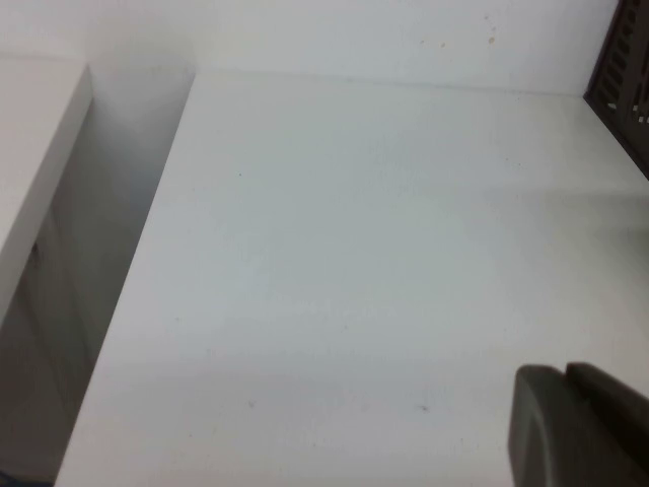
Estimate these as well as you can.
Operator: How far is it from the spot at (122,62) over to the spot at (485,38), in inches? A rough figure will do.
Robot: around 13 in
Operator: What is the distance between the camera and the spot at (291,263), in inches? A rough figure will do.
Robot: around 14 in
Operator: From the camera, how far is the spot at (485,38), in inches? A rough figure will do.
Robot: around 22 in
